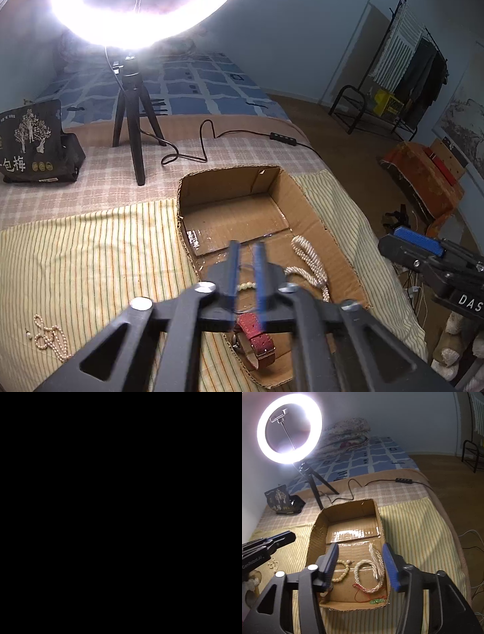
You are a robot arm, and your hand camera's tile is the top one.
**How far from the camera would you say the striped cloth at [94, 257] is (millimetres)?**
208 millimetres or so.

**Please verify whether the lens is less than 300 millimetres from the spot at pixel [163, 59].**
no

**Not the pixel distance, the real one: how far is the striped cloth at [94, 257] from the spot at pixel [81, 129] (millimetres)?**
I'd say 334 millimetres.

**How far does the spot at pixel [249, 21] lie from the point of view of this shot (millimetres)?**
Approximately 1089 millimetres.

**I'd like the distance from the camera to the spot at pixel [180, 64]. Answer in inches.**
32 inches from the camera.

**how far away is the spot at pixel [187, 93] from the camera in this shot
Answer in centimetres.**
Roughly 60 centimetres.

